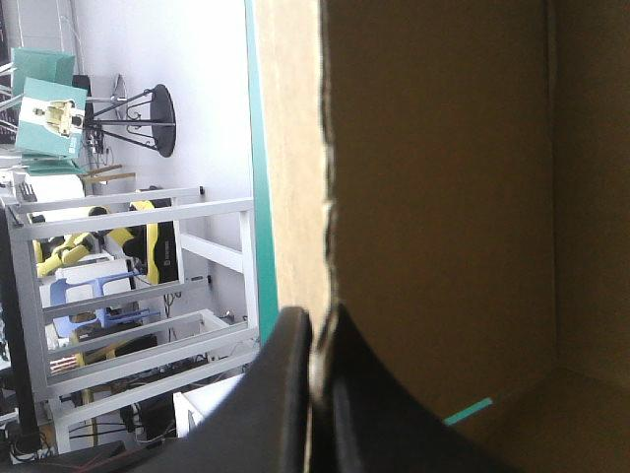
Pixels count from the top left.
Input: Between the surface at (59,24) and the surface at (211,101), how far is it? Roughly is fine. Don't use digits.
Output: three hundred eight centimetres
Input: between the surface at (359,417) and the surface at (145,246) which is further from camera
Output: the surface at (145,246)
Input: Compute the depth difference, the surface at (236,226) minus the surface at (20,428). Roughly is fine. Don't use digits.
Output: eighty-four centimetres
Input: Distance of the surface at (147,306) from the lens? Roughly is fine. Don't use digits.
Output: three hundred seventy-three centimetres
